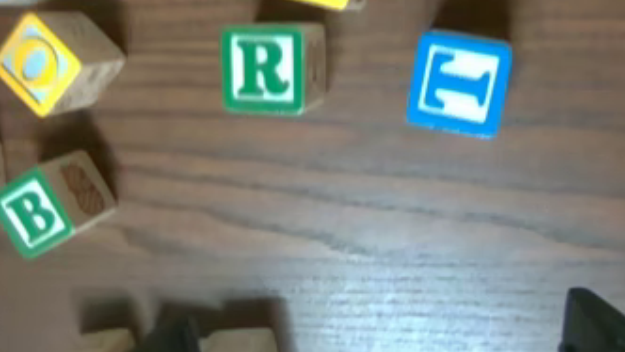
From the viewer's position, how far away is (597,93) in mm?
209

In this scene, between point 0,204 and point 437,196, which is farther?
point 0,204

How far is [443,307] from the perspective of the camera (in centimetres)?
24.8

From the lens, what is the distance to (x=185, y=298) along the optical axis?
283 mm

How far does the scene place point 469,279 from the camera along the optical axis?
9.51 inches

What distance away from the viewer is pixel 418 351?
256mm

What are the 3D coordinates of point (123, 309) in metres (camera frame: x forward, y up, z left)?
(0.294, -0.061, 0.086)

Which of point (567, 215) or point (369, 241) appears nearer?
point (567, 215)

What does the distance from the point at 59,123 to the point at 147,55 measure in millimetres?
55

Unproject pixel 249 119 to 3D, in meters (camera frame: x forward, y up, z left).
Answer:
(0.251, 0.023, 0.025)

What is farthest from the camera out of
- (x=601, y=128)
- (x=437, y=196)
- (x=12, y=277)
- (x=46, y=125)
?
(x=12, y=277)

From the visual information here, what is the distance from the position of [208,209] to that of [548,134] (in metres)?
0.143

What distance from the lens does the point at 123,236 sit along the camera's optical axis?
0.284m

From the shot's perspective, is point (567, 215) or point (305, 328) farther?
point (305, 328)

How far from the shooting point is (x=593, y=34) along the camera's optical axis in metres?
0.204

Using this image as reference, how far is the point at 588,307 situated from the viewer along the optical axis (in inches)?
3.26

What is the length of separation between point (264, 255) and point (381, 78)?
0.091 m

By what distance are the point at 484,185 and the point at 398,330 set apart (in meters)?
0.072

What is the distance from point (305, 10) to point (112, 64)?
0.082m

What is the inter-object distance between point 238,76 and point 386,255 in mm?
94

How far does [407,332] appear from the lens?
255mm

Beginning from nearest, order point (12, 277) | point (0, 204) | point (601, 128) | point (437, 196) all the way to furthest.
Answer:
point (601, 128), point (437, 196), point (0, 204), point (12, 277)

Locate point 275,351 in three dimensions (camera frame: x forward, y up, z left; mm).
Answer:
(273, -75, 15)
